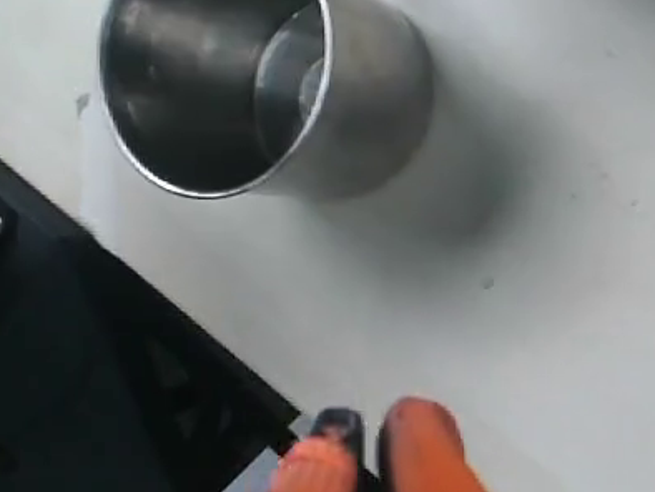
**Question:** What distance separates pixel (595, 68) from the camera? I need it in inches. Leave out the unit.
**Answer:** 10.4

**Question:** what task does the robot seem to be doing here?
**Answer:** It may be about to pick up the metal cup or put something in it, but one frame isn't enough to be sure.

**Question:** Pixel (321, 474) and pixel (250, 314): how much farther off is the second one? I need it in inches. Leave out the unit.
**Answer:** 9.6

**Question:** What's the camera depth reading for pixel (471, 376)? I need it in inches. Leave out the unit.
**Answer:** 11.3

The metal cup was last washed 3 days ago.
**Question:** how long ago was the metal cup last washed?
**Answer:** 3 days ago

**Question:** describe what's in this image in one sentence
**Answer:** A shiny metal cup sits on a pale surface near a black object at the lower left, with two orange-tipped gripper fingers at the bottom edge.

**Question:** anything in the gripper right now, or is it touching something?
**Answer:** It doesn't look like the gripper is holding anything.

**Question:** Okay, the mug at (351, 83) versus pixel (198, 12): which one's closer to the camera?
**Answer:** mug at (351, 83)

